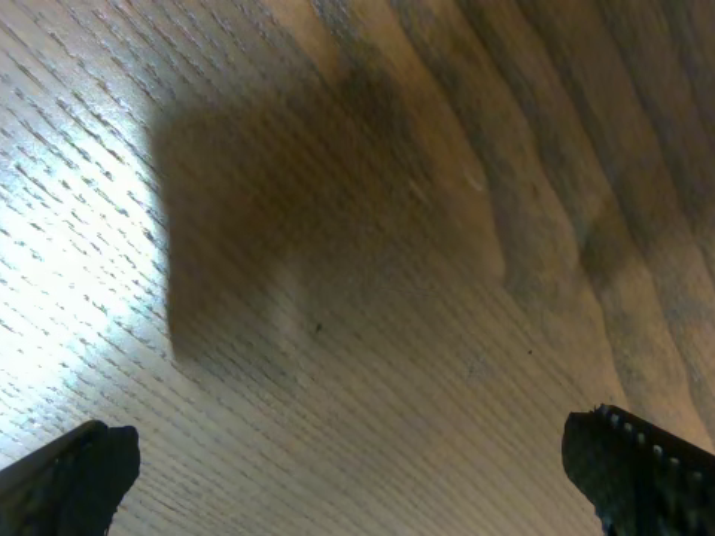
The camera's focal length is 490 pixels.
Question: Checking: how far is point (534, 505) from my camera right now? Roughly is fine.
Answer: roughly 6 inches

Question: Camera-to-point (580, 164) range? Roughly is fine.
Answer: roughly 4 inches

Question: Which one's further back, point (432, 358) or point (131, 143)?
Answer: point (432, 358)

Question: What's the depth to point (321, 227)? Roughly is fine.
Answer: roughly 4 inches

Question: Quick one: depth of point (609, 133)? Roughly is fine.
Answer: roughly 4 inches

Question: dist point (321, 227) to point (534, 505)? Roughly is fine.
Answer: roughly 5 inches

